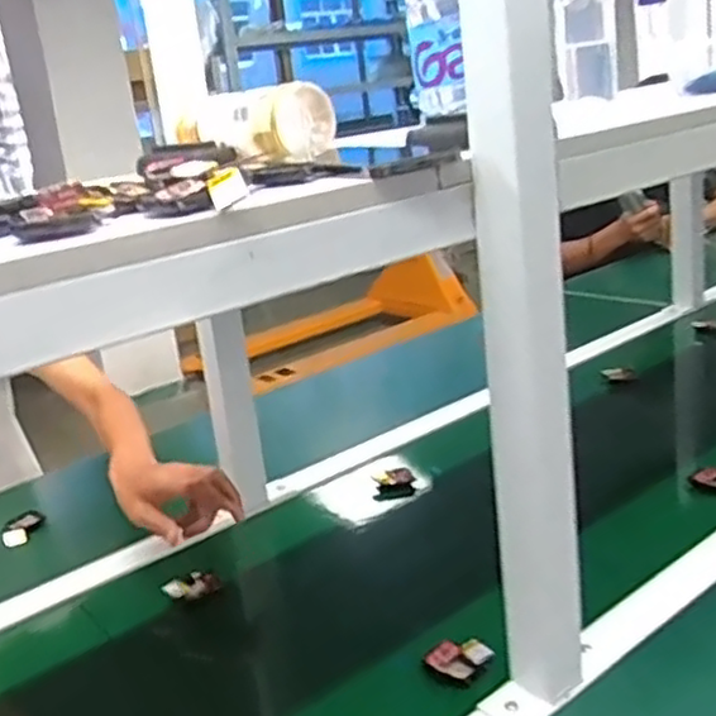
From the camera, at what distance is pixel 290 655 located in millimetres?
1035

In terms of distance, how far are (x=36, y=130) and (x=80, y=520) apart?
178.6cm

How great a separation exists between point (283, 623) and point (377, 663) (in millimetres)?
122

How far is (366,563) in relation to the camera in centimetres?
100.2

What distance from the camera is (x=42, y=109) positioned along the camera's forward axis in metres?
2.531

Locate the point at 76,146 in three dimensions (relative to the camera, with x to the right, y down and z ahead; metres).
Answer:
(-0.929, -0.699, 2.588)

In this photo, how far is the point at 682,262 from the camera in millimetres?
1406

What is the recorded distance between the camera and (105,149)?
8.518ft

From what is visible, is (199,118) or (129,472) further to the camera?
(129,472)

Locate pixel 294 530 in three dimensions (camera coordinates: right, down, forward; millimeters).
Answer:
(-79, 207, 1002)

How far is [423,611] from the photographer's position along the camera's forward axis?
3.306 feet

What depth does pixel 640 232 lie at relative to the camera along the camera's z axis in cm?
174.6

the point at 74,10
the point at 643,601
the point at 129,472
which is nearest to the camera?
the point at 129,472

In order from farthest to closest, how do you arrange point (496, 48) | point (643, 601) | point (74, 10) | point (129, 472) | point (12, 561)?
point (74, 10), point (643, 601), point (12, 561), point (129, 472), point (496, 48)

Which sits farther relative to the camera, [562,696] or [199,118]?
[199,118]

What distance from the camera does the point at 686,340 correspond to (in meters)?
1.436

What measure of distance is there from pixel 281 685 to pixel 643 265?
3.515ft

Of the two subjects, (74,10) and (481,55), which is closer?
(481,55)

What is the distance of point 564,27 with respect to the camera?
923 mm

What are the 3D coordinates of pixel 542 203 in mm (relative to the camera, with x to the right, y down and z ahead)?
(120, -102, 542)

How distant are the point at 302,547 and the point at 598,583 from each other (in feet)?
4.359

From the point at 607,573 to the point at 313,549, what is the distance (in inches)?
52.05

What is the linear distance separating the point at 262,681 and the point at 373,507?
10.50 inches
